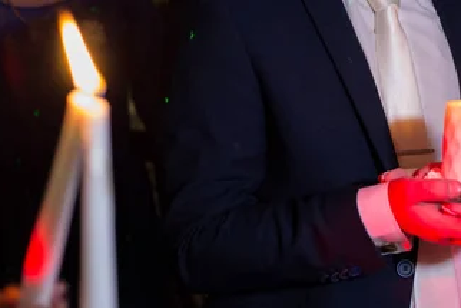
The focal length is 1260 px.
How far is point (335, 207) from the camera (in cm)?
140.4
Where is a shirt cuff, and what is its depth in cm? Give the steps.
Position in the image: (381, 219)
Edges: (365, 188), (397, 252)
Size in pixels = sqrt((397 - 365)**2 + (252 - 188)**2) = 72 px
Real size ~ 7.9 cm
Distance = focal length * real size / size in pixels = 1260 * 7.9 / 72 = 138.2 cm
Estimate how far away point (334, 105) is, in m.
1.488
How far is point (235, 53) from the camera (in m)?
1.445
